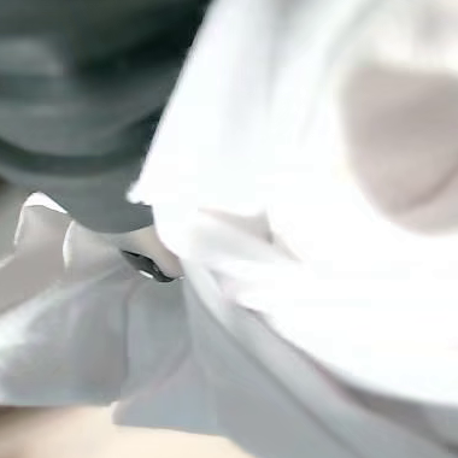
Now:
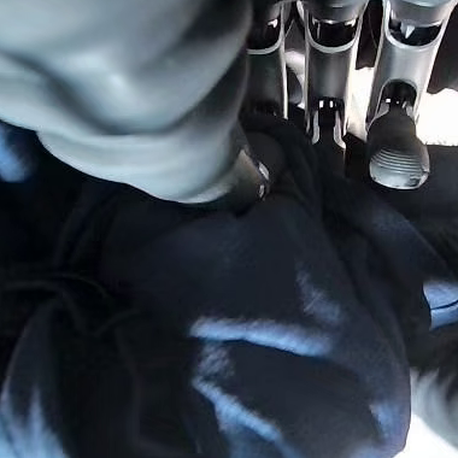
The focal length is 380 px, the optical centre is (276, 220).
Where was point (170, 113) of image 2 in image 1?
moved
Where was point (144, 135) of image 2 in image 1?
moved
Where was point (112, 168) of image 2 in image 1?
moved
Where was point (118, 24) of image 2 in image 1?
moved
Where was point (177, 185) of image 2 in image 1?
moved
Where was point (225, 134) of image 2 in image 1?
moved
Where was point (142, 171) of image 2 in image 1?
moved
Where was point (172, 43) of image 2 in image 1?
on the gripper
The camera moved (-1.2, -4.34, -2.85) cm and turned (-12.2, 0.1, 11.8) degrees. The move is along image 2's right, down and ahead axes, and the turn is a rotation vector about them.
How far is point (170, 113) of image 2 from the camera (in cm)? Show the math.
Same point in image 1: it moved, so can't triangulate
Depth by eye ~ 5.9 cm
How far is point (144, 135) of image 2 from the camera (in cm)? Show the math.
Same point in image 1: it moved, so can't triangulate
Depth by eye ~ 6.2 cm
